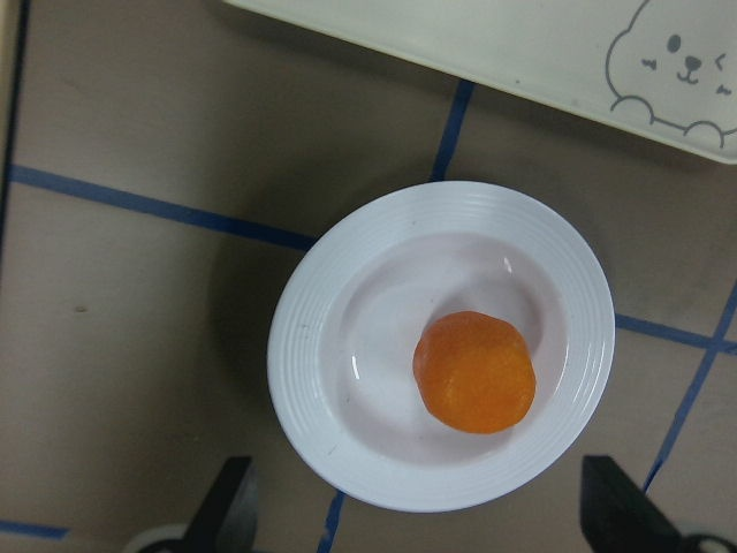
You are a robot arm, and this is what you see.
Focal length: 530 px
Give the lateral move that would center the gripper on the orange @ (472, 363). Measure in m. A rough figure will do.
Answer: The off-center distance of the orange @ (472, 363) from the gripper centerline is 0.04 m right.
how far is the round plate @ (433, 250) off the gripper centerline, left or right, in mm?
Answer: Laterally, the round plate @ (433, 250) lies away from the gripper tips by 24 mm right.
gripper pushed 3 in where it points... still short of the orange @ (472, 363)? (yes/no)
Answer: Yes.
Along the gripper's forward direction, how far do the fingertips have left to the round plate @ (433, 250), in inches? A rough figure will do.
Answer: Along where the gripper points, the separation between its tips and the round plate @ (433, 250) is 7 in.
